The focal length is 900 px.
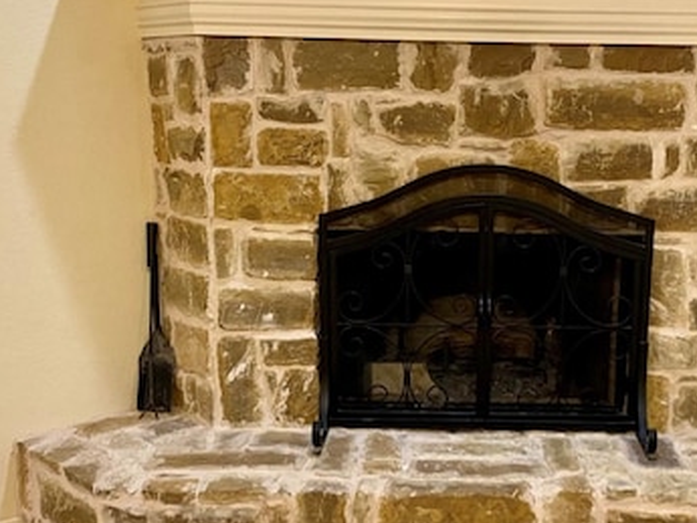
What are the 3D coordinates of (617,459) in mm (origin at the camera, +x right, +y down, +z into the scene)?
(691, 511, 2232)

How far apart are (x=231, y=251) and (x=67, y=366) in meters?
0.57

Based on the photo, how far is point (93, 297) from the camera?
8.64ft

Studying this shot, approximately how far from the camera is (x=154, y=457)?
2367 mm

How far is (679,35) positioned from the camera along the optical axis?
2247mm

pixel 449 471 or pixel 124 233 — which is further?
pixel 124 233

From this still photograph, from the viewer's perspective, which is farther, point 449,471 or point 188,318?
point 188,318

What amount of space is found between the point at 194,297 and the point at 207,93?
22.0 inches

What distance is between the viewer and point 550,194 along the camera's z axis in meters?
2.40

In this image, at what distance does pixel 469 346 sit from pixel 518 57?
0.83 meters

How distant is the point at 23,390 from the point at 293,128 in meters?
1.02

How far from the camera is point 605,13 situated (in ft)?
7.40

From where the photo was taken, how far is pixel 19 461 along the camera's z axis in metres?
2.52

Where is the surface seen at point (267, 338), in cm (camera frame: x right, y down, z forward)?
(-22, 21, 252)

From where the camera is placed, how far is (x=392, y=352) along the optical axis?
260 centimetres

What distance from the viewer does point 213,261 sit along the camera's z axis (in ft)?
8.18

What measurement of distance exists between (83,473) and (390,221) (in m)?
1.00

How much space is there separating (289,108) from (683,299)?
3.87ft

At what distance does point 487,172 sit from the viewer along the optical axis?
93.6 inches

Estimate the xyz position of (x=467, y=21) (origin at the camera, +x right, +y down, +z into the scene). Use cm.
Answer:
(31, -62, 231)
